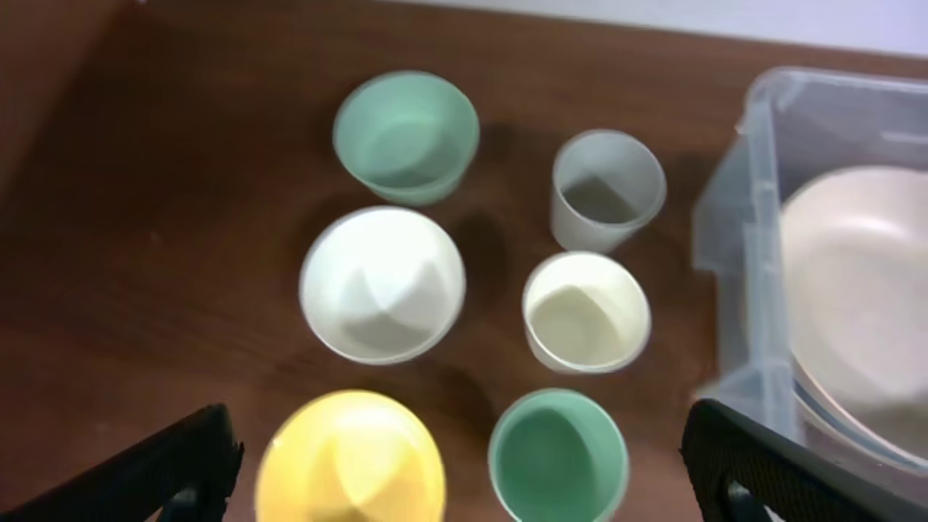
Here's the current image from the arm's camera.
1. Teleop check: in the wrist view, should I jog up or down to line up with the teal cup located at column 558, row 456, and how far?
Down 198 mm
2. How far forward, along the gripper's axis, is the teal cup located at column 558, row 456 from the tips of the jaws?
168 mm
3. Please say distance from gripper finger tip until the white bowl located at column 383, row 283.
310 mm
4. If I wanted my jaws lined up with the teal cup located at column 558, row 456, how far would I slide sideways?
Right 67 mm
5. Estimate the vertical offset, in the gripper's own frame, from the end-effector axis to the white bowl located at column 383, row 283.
Down 119 mm
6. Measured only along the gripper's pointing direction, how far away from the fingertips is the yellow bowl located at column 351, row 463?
174 mm
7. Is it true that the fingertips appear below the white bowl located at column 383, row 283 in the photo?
Yes
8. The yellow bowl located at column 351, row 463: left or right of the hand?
Left
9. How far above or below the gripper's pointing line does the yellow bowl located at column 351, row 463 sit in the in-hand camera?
Down 213 mm
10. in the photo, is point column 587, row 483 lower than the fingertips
Yes
